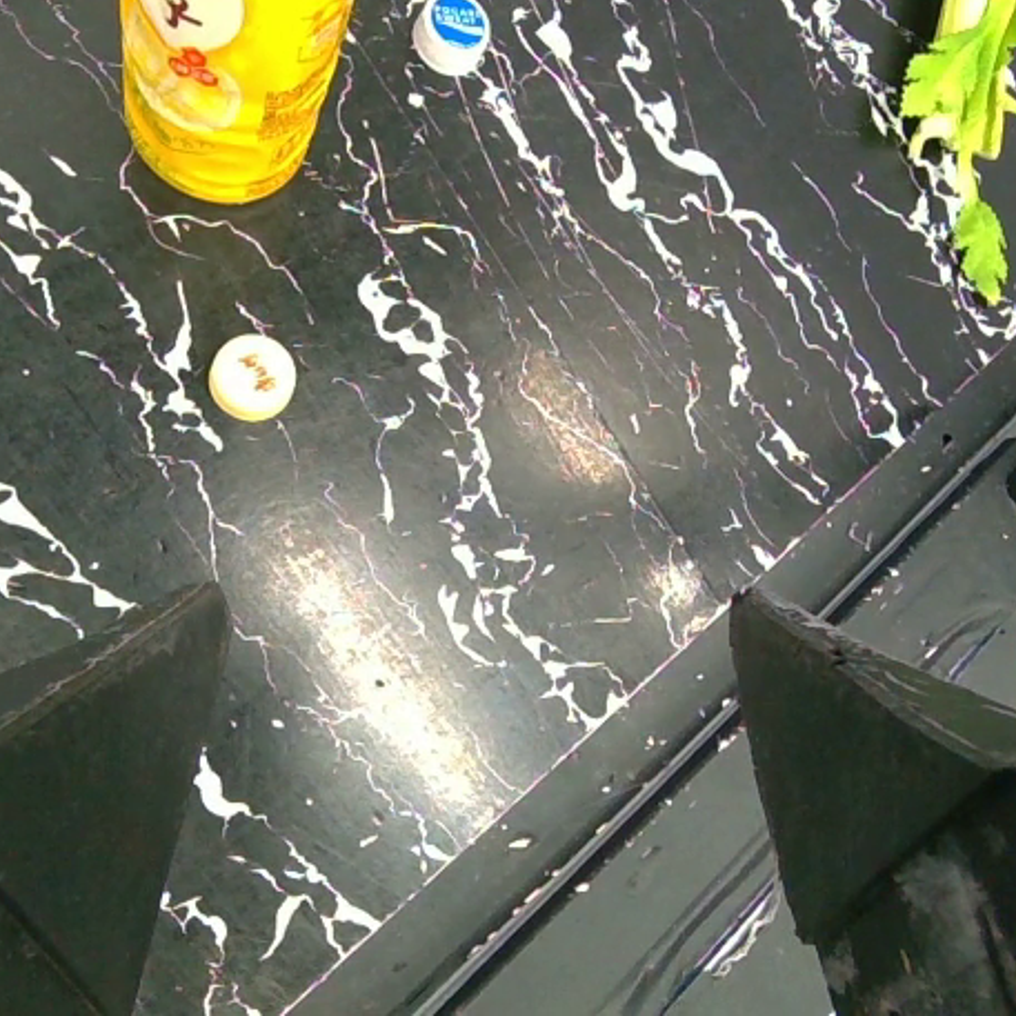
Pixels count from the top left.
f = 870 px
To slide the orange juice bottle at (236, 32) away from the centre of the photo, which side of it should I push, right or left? Right.
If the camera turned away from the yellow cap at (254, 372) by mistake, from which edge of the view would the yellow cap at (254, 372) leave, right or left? Left.
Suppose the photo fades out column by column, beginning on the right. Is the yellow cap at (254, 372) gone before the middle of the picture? No.
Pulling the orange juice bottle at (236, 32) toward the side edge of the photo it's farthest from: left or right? Right.
